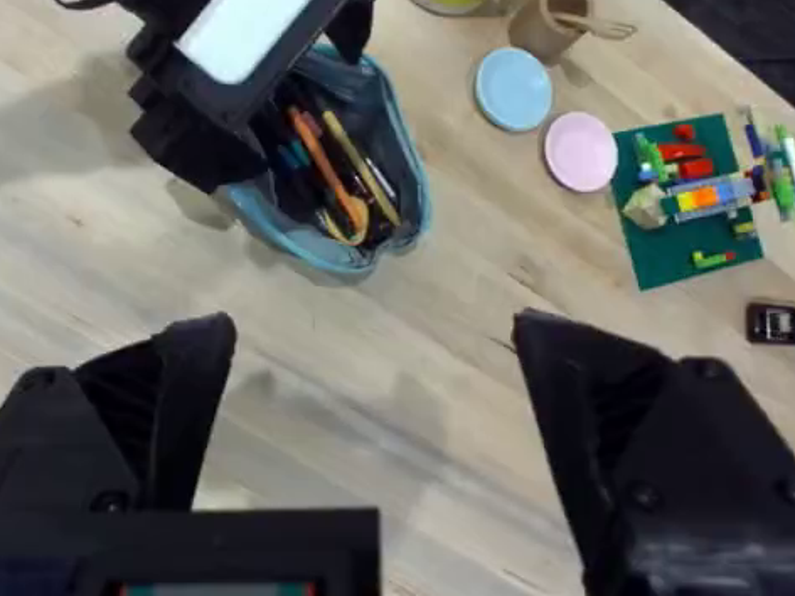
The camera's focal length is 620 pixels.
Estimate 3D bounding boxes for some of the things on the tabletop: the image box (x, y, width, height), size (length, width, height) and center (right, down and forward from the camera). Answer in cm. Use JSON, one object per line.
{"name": "light blue round lid", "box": [475, 47, 77, 86], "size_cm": [7.6, 7.5, 1.5], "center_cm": [10.8, -19.6, 58.9]}

